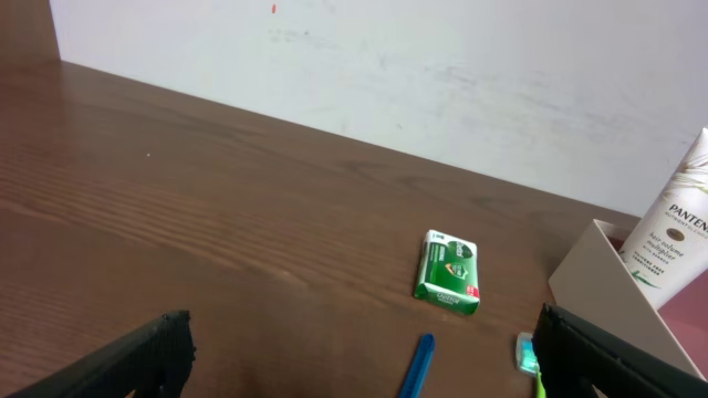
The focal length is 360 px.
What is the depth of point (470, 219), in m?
0.49
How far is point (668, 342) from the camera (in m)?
0.24
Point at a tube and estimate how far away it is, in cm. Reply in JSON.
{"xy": [665, 248], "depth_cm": 29.4}
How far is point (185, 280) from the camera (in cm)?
29.7
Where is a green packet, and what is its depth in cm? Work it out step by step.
Pixel: (446, 285)
Endpoints: (420, 265), (477, 279)
Apparent size = √((477 − 420)² + (279 − 265)²) = 59 px
Actual size ≈ 5.5 cm
Distance = focal length × actual size ÷ apparent size = 360 × 5.5 ÷ 59 = 33.6 cm
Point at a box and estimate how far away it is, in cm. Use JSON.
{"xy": [599, 293], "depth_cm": 32.0}
